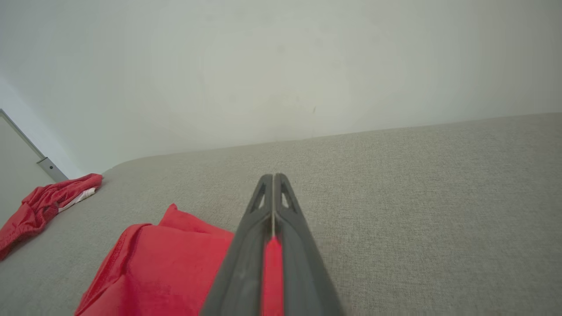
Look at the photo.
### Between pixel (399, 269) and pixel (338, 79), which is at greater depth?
Pixel (338, 79) is further.

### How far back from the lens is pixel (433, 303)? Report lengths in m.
Roughly 0.141 metres.

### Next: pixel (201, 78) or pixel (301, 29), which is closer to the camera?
Pixel (301, 29), by the look of it.

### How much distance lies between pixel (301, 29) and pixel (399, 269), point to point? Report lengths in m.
Roughly 0.457 metres.

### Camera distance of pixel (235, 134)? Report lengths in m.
0.616 metres or so.

